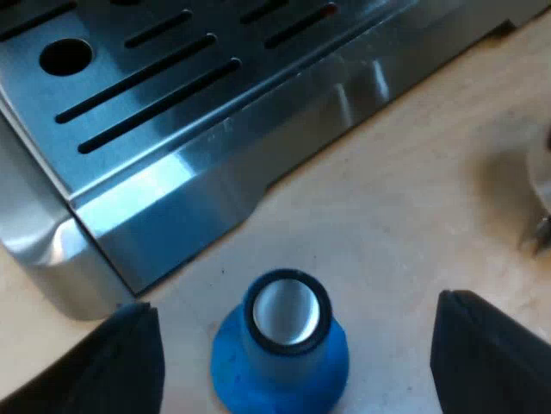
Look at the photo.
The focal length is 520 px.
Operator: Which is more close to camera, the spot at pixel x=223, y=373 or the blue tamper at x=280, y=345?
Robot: The blue tamper at x=280, y=345 is the nearer one.
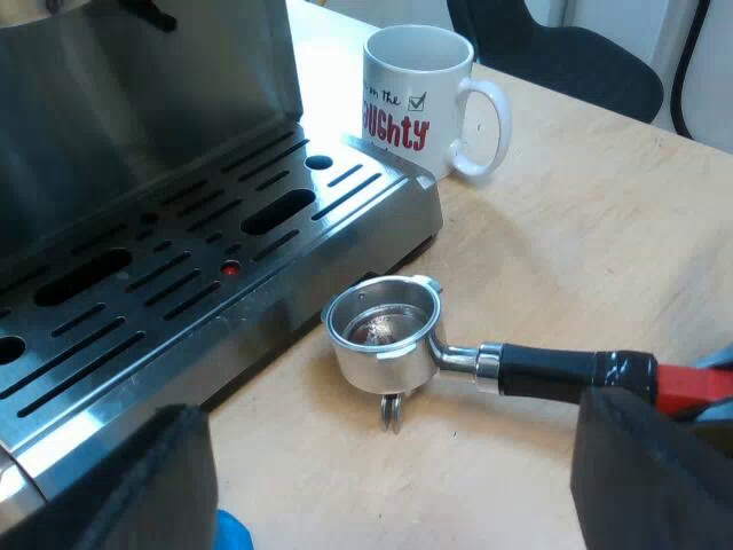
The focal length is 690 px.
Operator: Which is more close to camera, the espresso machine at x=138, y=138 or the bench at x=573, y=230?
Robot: The espresso machine is the nearer one.
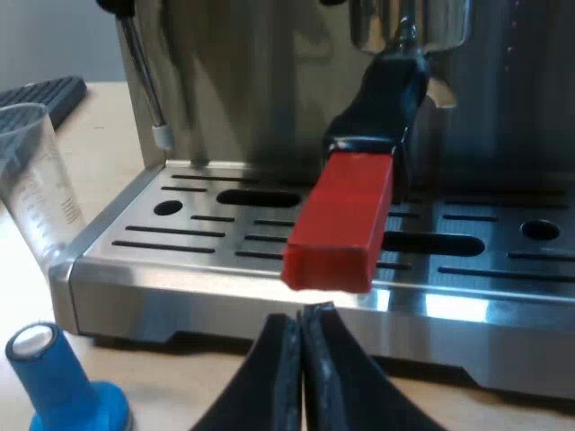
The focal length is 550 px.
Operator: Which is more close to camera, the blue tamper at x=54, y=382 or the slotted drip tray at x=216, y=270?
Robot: The blue tamper is the nearer one.
